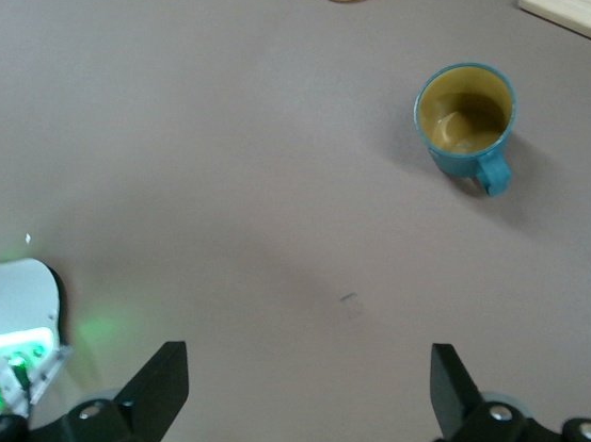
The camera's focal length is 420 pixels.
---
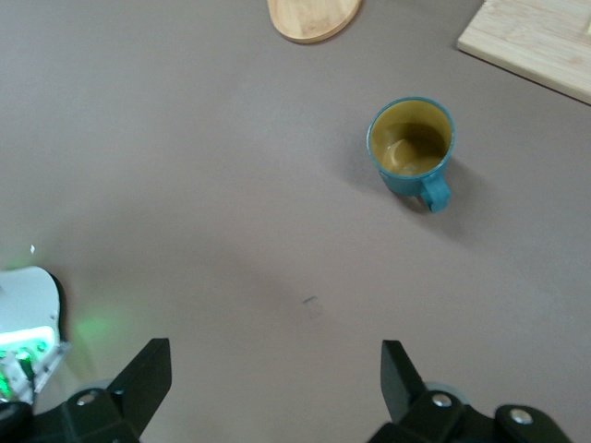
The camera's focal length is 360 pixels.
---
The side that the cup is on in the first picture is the right.
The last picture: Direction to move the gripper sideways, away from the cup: left.
